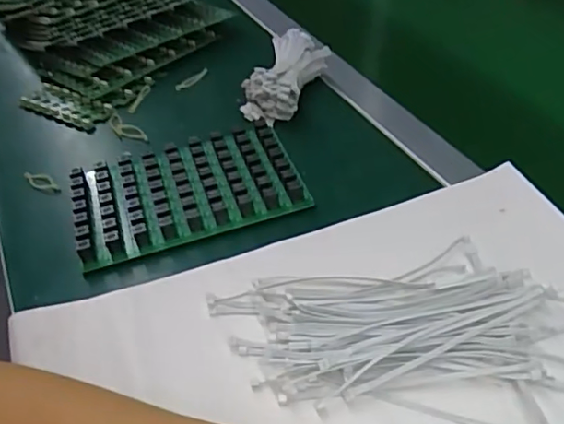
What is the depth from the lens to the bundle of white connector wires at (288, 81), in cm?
58.2
